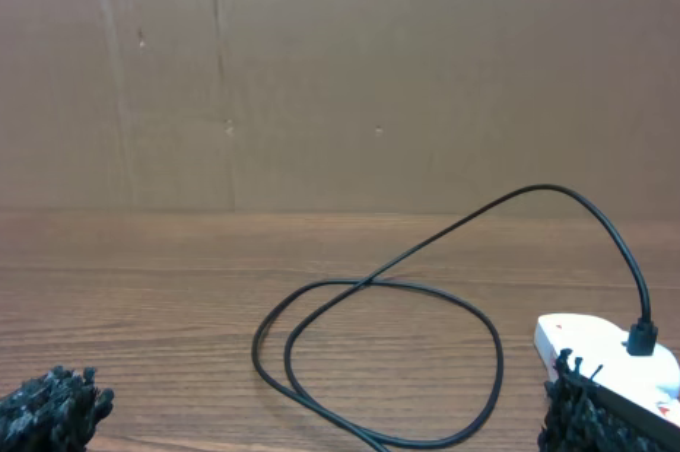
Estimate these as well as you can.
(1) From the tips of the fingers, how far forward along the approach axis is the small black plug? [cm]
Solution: 16.0 cm.
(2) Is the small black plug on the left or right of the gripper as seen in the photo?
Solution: Right.
